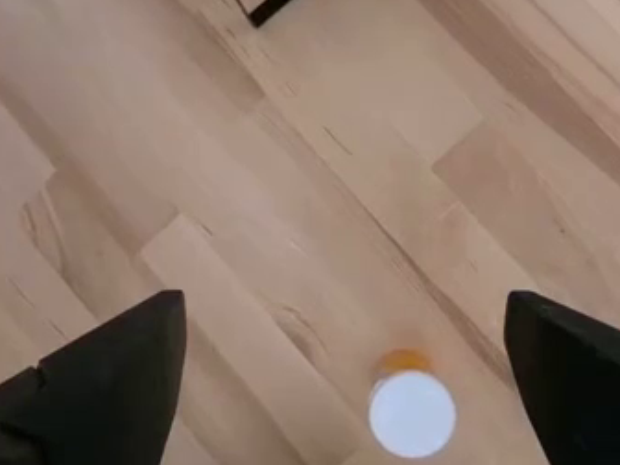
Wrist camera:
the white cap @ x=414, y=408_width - 4 cm
